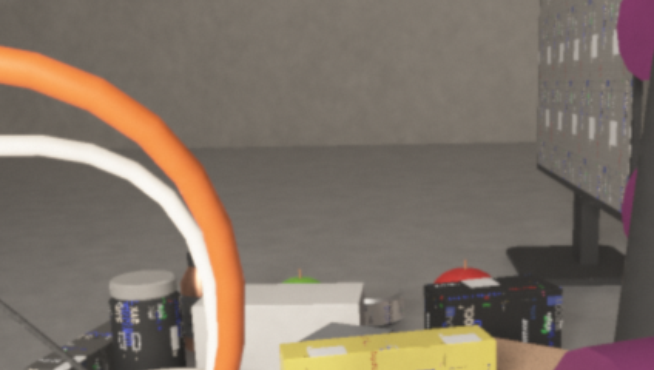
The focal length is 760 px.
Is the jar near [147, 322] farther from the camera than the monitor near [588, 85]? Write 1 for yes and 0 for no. 0
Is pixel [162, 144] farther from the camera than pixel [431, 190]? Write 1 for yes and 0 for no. 0
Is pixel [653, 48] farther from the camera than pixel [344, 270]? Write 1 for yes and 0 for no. 0
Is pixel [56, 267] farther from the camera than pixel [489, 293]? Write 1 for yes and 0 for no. 1
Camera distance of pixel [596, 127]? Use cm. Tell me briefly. Estimated at 95.6 cm.
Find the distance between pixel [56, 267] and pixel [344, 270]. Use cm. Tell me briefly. Just about 48.8 cm.
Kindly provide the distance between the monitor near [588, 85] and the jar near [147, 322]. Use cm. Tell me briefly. Around 64.0 cm.
